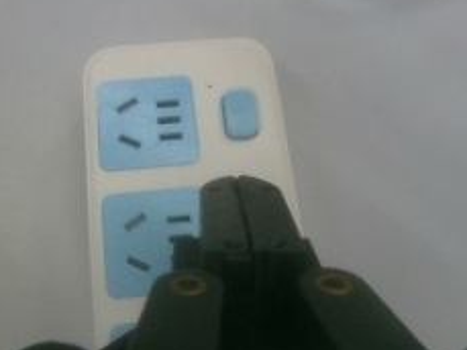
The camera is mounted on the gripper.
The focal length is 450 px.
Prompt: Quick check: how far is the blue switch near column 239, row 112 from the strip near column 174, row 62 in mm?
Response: 31

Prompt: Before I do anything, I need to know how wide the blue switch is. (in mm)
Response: 12

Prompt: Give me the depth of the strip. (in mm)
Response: 164

